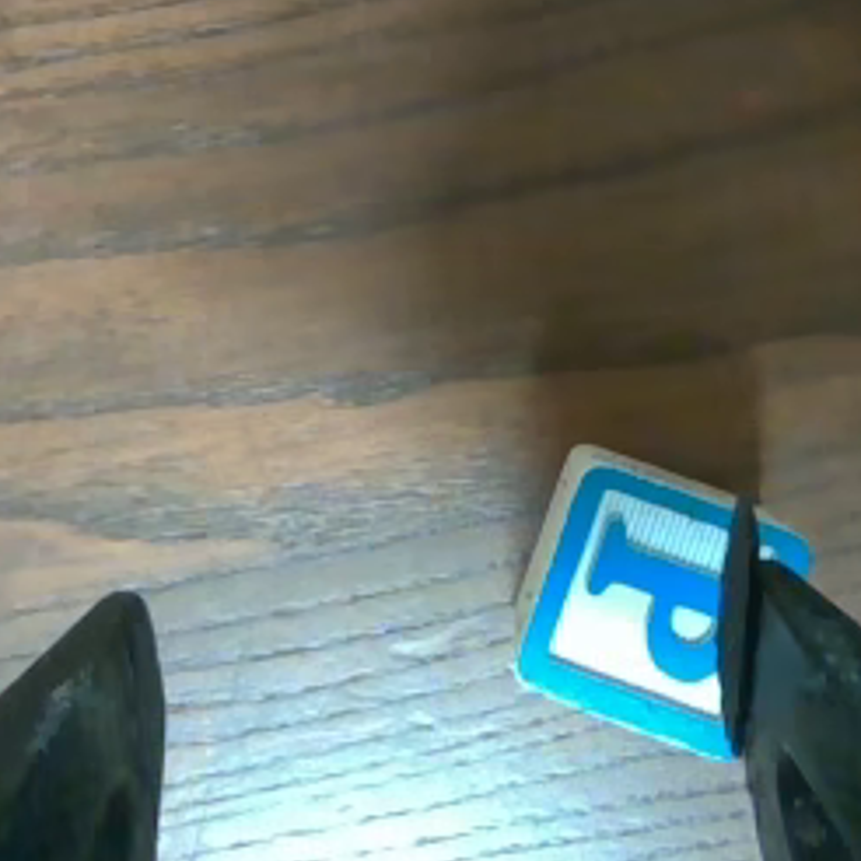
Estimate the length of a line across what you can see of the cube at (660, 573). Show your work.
Physical size: about 3.1 cm
Endpoints: (608, 720), (693, 483)
Apparent size = sqrt((693 - 608)^2 + (720 - 483)^2) = 252 px
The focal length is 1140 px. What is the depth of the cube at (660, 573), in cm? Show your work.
Depth = focal length * physical size / apparent size = 1140 * 3.1 / 252 = 14.0 cm
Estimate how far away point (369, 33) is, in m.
0.18
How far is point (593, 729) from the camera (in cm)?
16.8
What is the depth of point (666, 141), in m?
0.17
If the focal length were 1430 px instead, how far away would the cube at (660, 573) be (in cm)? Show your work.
Depth = focal length * physical size / apparent size = 1430 * 3.1 / 252 = 17.6 cm
